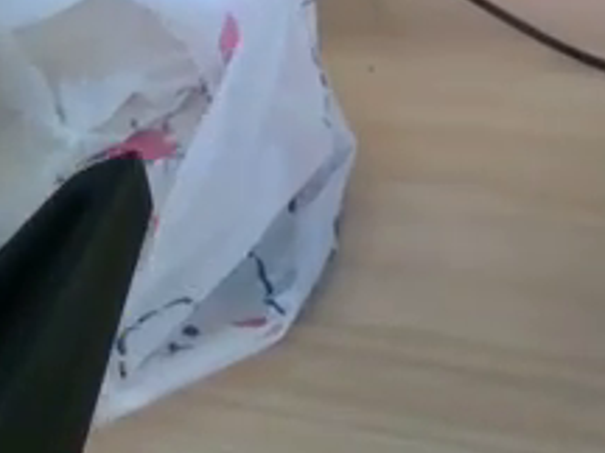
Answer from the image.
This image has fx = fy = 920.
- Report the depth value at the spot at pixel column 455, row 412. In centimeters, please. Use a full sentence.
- The estimated depth of the spot at pixel column 455, row 412 from the camera is 28.2 cm.
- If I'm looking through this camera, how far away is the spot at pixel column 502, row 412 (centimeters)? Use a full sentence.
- The z-distance from the camera to the spot at pixel column 502, row 412 is 27.9 cm.
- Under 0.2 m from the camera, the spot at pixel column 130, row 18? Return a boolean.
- false
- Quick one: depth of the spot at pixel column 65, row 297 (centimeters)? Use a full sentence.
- The distance between the lens and the spot at pixel column 65, row 297 is 9.9 cm.
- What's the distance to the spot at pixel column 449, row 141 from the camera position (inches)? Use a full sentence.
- In camera coordinates, the spot at pixel column 449, row 141 has a depth of 16.0 in.
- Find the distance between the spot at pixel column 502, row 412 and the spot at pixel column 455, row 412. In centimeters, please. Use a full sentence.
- The 3D distance between the spot at pixel column 502, row 412 and the spot at pixel column 455, row 412 comes to 1.5 cm.
